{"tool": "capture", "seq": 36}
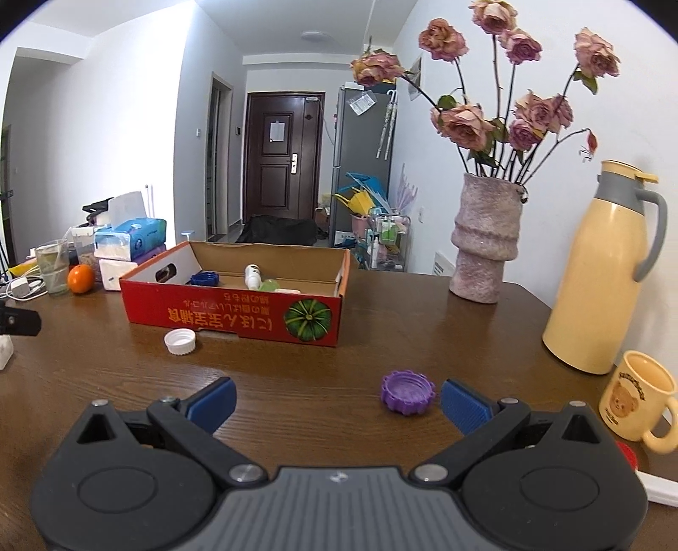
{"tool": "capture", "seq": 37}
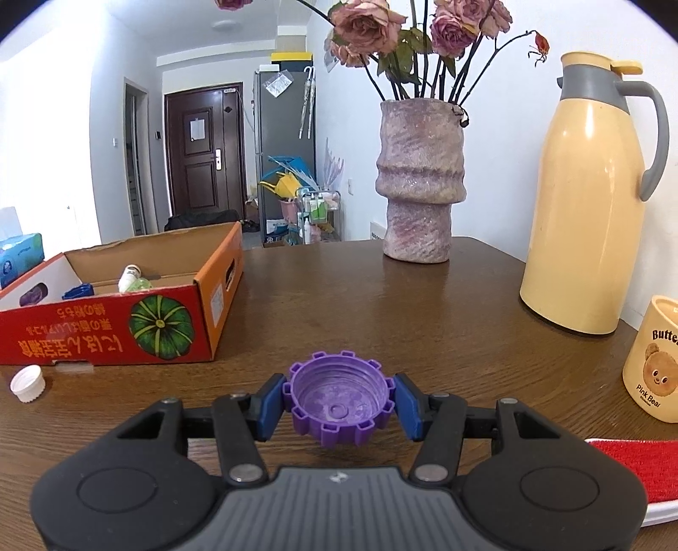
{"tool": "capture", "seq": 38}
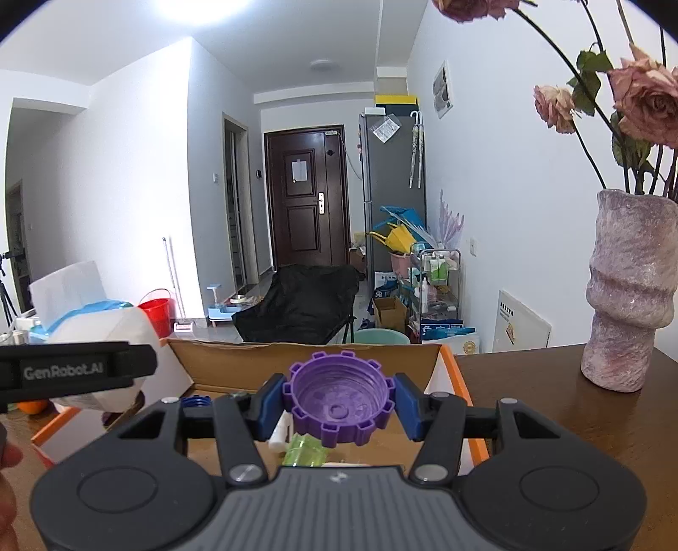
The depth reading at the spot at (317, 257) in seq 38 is 459.6 centimetres.
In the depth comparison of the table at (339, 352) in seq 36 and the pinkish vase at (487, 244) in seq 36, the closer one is the table.
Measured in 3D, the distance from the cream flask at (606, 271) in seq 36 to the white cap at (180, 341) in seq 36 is 56.4 centimetres.
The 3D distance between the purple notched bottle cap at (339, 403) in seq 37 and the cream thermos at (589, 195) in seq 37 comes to 29.5 centimetres.
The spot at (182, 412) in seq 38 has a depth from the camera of 8.2 centimetres.
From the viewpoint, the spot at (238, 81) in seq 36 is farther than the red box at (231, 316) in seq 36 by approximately 309.4 centimetres.
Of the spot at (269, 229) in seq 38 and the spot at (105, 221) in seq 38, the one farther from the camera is the spot at (269, 229) in seq 38.
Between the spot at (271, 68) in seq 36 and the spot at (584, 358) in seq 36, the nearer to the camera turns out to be the spot at (584, 358) in seq 36.
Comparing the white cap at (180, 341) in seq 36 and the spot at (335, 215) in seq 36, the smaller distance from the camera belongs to the white cap at (180, 341) in seq 36.
